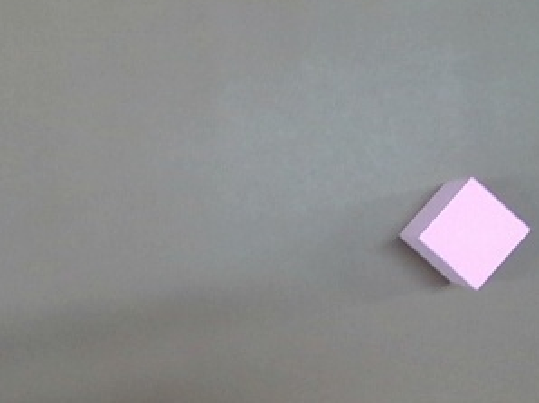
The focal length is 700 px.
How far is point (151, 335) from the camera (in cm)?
59.3
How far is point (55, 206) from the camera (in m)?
0.583
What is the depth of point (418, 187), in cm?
57.0
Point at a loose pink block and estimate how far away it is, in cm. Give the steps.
Pixel: (469, 234)
Endpoints: (429, 201), (501, 263)
Span in pixels = √((501 − 429)² + (263 − 201)²) = 95 px
True span ≈ 7.2 cm
Distance from the camera = focal length × true span ÷ span in pixels = 700 × 7.2 ÷ 95 = 53.1 cm
